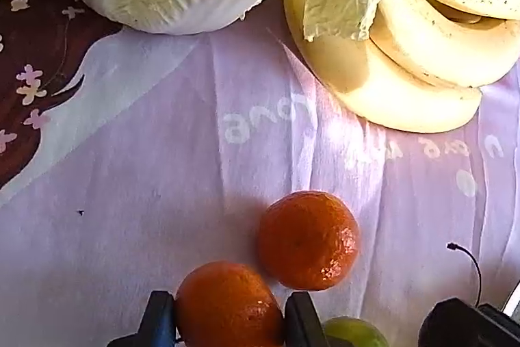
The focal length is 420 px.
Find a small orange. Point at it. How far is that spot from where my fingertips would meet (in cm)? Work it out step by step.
Where the fingertips would meet: pixel (225, 306), depth ~ 13.1 cm
Small orange: pixel (229, 320), depth ~ 11.0 cm
Forward = object depth - fingertip depth = 11.0 - 13.1 = -2.1 cm
Right of the fingertips ~ 0.1 cm
Down from the fingertips ~ -0.1 cm
Total distance = sqrt(forward**2 + right**2 + down**2) = sqrt((-2.1)**2 + 0.1**2 + (-0.1)**2) = 2.1 cm
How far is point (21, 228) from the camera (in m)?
0.147
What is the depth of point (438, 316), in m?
0.132
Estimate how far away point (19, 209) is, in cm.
14.9
